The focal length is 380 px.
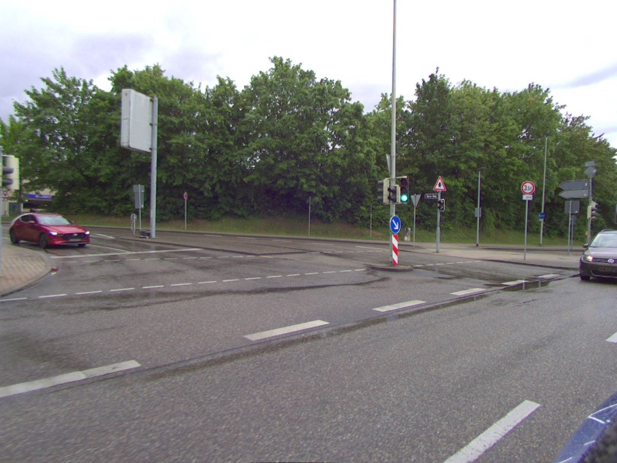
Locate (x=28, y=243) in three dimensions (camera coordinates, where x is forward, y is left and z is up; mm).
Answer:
(17121, 12900, -525)

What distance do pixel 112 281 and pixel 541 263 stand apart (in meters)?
16.4

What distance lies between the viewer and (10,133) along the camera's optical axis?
3681cm

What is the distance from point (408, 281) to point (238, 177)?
2501 centimetres

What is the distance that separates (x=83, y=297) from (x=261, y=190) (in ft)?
91.3

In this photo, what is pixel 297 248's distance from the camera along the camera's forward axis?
1893 cm

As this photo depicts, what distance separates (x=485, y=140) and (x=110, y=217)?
37.1 m

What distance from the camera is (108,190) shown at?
34.6 m

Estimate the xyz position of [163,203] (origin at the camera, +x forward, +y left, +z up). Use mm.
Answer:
(33962, 13064, 2378)

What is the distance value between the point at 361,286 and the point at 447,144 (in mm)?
32295

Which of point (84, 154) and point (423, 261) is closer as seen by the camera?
point (423, 261)

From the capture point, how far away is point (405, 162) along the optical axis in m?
37.5

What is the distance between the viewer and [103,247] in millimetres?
16808

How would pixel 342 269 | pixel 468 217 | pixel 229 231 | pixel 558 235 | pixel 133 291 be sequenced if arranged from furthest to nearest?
pixel 558 235, pixel 468 217, pixel 229 231, pixel 342 269, pixel 133 291

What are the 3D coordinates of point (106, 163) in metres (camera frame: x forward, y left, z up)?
(34.51, 18.67, 6.06)

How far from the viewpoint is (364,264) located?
14.0 meters

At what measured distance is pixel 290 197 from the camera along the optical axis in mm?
37699

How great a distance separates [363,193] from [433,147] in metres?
8.14

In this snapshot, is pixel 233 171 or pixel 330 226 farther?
pixel 330 226

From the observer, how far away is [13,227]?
1739 cm

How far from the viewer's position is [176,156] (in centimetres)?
3133

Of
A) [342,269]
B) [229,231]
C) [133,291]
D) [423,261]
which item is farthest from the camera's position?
[229,231]
